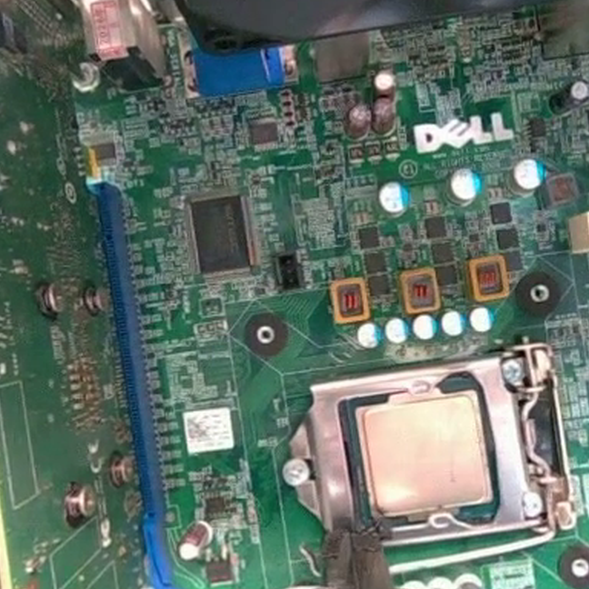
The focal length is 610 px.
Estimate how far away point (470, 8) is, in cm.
11.5
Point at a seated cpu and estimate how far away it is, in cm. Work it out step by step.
Location: (428, 454)
Opposite edges: (364, 461), (484, 444)
Apparent span = √((484 − 364)² + (461 − 444)²) = 121 px
Real span ≈ 3.2 cm
Depth = focal length × real span ÷ apparent span = 610 × 3.2 ÷ 121 = 16.1 cm
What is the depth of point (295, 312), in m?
0.166
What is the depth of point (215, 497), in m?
0.167
